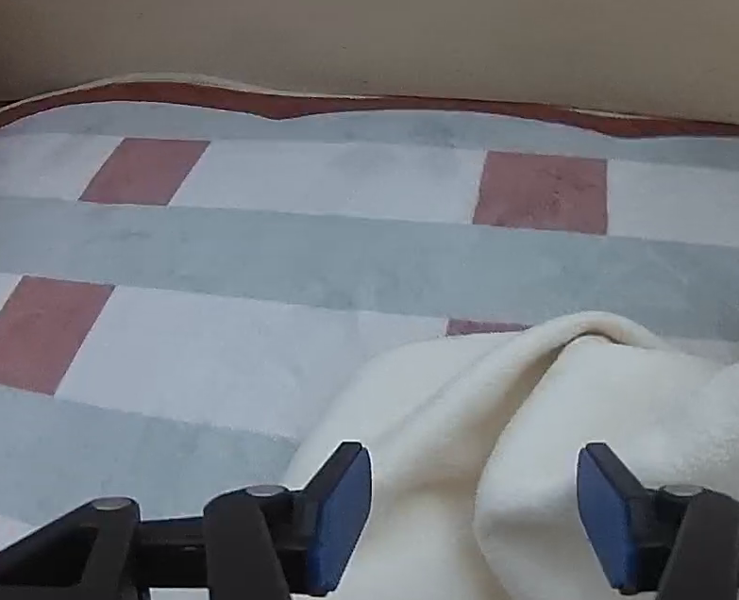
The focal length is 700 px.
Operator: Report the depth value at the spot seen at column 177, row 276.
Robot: about 35.3 cm
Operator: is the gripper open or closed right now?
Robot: the gripper is open, with its two jaws held apart.
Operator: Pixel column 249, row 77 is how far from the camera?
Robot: about 44.6 cm
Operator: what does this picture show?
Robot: a robot gripper is reaching toward a crumpled cream cloth lying on a patterned fabric surface.
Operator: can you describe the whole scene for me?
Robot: a dark gripper with blue pads comes in from the bottom of the view, over a soft, folded cream cloth. the cloth rests on fabric patterned with pale blue-grey bands, white patches and dusty red blocks. behind it, the fabric's wavy reddish edge meets a plain beige surface.
